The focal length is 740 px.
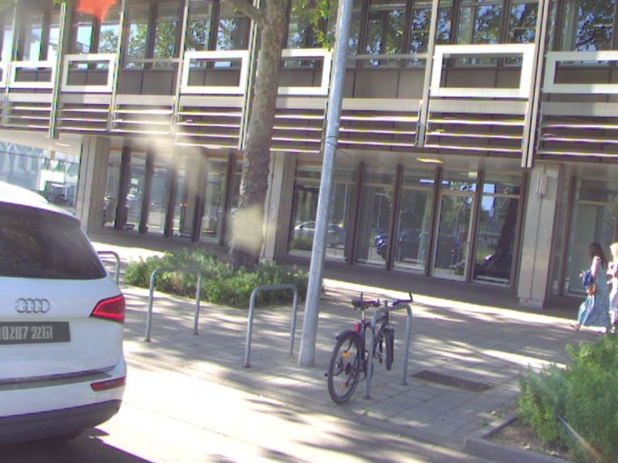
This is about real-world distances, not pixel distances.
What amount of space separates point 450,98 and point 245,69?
5.84 m

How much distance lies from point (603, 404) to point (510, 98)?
10.3m

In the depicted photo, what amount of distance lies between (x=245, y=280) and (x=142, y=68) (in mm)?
13616

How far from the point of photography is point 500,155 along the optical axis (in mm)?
16679

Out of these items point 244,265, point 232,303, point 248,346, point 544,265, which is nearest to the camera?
point 248,346

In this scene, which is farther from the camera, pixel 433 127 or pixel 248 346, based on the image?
pixel 433 127

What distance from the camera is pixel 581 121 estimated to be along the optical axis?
15749 millimetres

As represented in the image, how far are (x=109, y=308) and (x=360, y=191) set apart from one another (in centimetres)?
1822

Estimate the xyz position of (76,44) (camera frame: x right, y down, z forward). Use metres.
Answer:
(-8.26, -6.44, 26.66)

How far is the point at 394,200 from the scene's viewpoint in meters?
21.4

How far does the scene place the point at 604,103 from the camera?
15517mm

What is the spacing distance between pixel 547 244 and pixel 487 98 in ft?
11.3

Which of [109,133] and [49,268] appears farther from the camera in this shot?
[109,133]

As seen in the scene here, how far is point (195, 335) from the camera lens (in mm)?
9525

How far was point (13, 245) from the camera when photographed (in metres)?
4.12

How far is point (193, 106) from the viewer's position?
799 inches

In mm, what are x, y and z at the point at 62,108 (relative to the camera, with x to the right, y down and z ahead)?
(-7660, -3695, 23270)

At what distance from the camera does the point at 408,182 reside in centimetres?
2543

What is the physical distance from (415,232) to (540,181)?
1056 cm

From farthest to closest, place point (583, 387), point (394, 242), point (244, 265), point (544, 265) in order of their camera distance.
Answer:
point (394, 242) → point (544, 265) → point (244, 265) → point (583, 387)

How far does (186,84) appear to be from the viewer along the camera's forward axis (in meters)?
20.5

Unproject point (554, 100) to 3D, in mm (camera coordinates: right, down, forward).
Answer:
(5449, -2789, 16088)

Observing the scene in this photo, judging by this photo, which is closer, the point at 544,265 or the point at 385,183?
the point at 544,265
